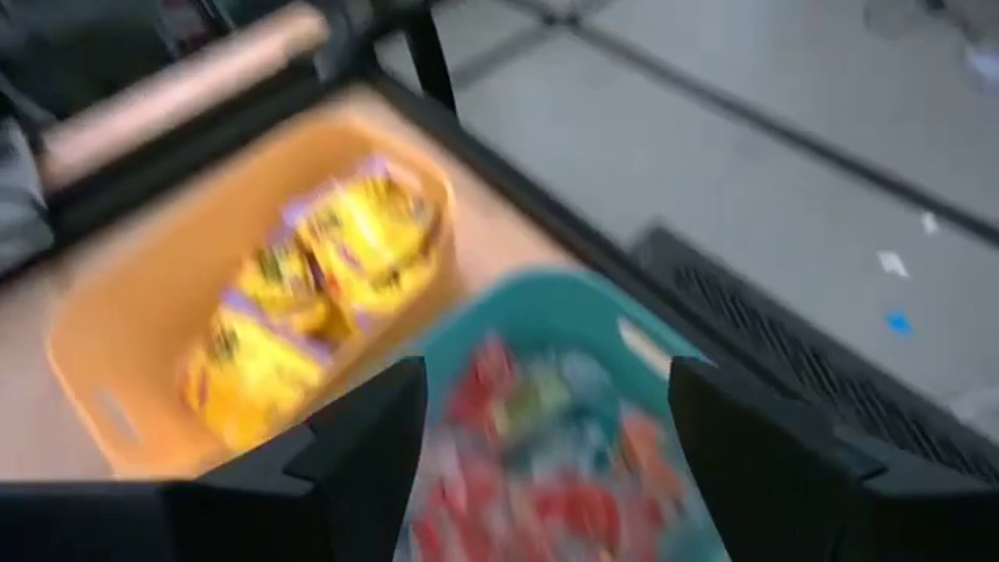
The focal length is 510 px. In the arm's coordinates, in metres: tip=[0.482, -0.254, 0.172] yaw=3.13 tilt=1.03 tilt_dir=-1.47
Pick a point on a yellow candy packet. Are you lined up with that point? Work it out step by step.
Yellow candy packet: at (258, 367)
Where the gripper would land if it went straight down: (583, 519)
Gap right in the picture: about -0.172 m
Gap up in the picture: about 0.083 m
Picture right, in the arm's axes = (cos(yaw), sin(yaw)) = (cos(3.13), sin(3.13)) = (-1.000, 0.012)
Picture up, in the arm's axes = (-sin(yaw), cos(yaw)) = (-0.012, -1.000)
Move = gap right * picture right + gap up * picture up = -0.172 * (-1.000, 0.012) + 0.083 * (-0.012, -1.000) = (0.171, -0.085) m
Target = tip + move = (0.482, -0.254) + (0.171, -0.085) = (0.653, -0.339) m
Length of the move = sqrt(0.171^2 + (-0.085)^2) = 0.191 m
Lined up (within 0.02 m)? 0.191 >= 0.02, so no
